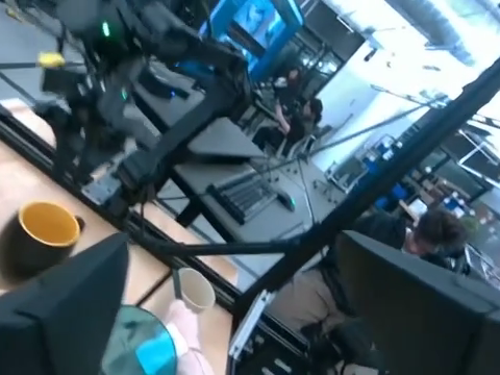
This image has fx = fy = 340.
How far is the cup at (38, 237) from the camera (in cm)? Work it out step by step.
Physical size ≈ 12.4 cm
Edges: (12, 279), (59, 205)
Size in the image = √((59 − 12)² + (279 − 205)²) = 88 px
Depth = focal length × physical size / size in the image = 340 × 12.4 / 88 = 47.9 cm
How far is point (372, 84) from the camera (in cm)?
495.3
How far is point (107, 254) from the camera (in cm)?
8.8
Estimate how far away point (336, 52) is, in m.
4.970
